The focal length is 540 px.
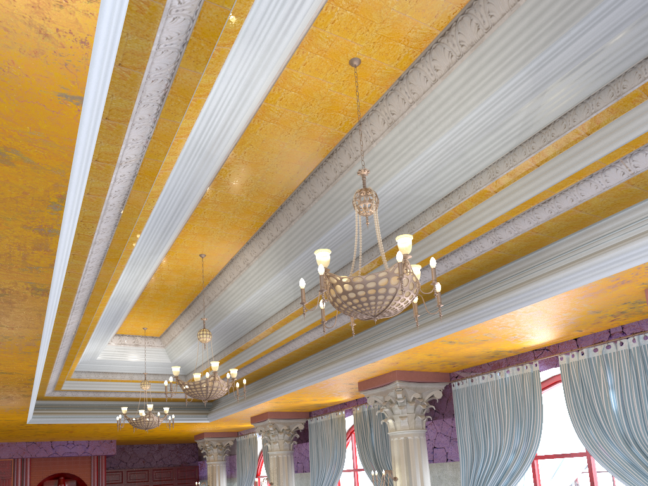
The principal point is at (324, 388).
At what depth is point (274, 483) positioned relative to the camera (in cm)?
1237

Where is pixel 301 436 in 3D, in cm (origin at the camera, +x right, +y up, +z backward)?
(-54, -116, -1304)

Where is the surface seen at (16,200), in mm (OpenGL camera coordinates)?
(-1558, 951, -2743)

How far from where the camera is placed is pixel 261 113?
15.6ft

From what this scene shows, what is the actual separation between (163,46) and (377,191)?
2.98 meters

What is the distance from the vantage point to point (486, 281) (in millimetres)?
5883

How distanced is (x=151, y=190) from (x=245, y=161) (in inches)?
58.3

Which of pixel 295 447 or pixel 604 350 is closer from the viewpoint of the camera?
pixel 604 350

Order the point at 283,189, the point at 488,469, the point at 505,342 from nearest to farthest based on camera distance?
the point at 283,189 → the point at 505,342 → the point at 488,469

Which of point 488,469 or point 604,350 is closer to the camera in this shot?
point 604,350

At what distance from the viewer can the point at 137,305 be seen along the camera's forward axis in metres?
9.63

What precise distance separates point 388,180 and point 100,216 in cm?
257

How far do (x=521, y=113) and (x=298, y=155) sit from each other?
7.20 feet

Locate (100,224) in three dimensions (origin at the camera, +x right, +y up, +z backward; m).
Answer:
(-1.75, 1.28, -4.23)

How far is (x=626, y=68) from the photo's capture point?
354 cm

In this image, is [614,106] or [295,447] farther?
[295,447]

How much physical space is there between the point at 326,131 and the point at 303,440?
8.70 meters

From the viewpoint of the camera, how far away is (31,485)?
1585 centimetres

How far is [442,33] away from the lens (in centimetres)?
398

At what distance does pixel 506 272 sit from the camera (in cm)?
564

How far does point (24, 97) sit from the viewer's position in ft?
6.67

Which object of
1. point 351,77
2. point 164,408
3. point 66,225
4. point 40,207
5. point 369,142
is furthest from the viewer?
point 164,408

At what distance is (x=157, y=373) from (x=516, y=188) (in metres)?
9.60
